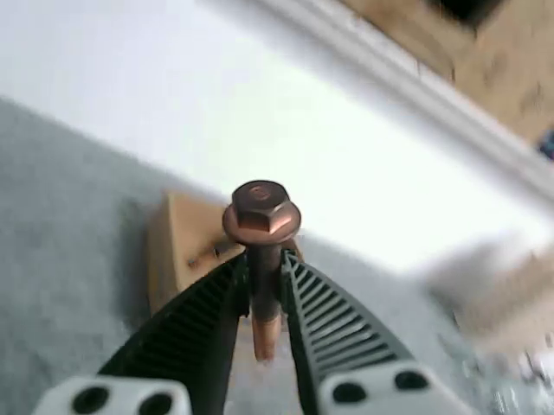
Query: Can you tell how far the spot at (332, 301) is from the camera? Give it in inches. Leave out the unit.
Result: 3.9
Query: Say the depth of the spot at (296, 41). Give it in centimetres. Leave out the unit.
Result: 42.2
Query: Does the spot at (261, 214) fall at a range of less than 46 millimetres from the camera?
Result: No
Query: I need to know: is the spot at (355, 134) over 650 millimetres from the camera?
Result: No
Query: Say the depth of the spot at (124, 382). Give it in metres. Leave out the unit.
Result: 0.074
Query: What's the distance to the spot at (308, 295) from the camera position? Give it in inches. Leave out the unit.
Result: 4.1
